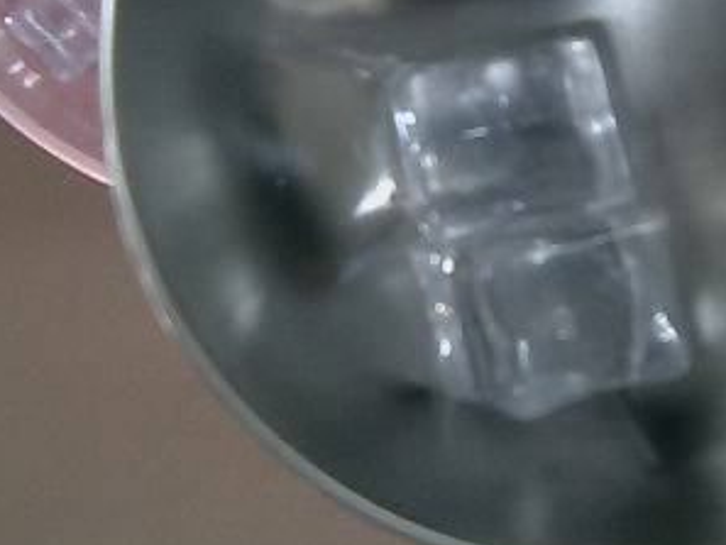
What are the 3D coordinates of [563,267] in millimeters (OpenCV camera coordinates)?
(24, -1, 137)

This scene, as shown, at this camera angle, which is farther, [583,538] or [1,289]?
[1,289]

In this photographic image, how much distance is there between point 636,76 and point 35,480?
0.810 ft

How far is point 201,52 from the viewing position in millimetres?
138

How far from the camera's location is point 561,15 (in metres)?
0.139

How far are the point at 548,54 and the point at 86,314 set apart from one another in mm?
232

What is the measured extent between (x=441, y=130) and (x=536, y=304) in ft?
0.080

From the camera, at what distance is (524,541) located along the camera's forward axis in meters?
0.116

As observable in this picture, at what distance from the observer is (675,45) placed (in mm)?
138

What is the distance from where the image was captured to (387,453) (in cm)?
12.7

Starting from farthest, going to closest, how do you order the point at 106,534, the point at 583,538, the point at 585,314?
the point at 106,534
the point at 585,314
the point at 583,538

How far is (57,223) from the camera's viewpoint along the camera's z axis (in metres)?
0.345

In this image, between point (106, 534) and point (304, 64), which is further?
point (106, 534)

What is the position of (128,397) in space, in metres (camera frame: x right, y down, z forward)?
(-0.067, 0.035, 0.340)

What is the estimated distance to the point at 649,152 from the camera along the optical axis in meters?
0.139

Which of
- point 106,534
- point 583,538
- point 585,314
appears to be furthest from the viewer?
point 106,534

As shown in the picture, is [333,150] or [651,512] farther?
[333,150]

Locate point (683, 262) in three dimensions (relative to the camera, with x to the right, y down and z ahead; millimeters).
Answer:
(40, -1, 138)

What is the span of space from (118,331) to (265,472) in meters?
0.059

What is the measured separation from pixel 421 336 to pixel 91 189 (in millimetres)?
230

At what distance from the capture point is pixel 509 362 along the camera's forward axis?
0.445ft

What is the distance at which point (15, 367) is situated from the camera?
1.111 ft
